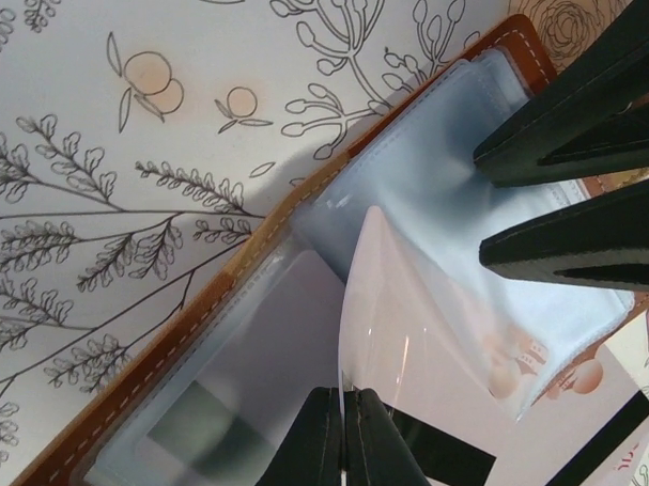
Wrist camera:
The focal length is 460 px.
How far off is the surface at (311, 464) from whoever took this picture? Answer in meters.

0.063m

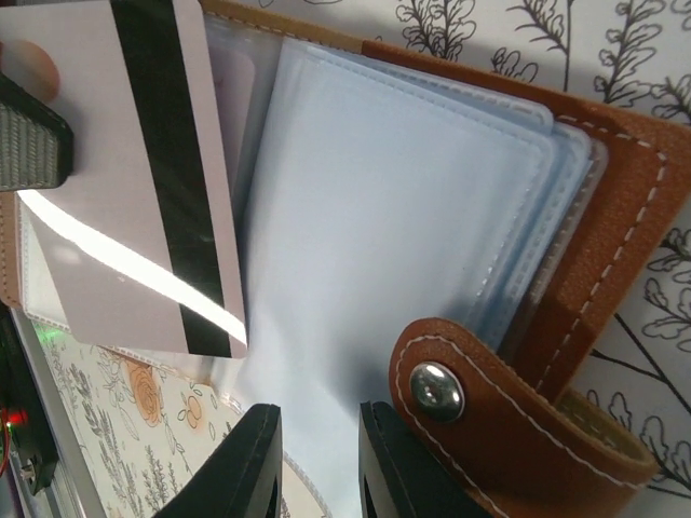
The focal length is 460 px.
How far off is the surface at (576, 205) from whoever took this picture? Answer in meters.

0.066m

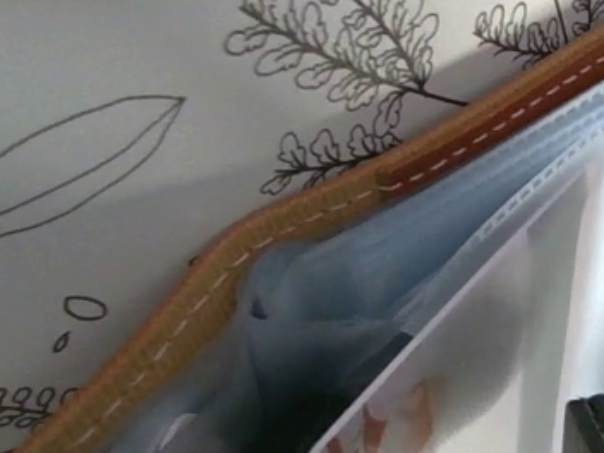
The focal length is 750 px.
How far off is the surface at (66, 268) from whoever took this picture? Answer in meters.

0.071m

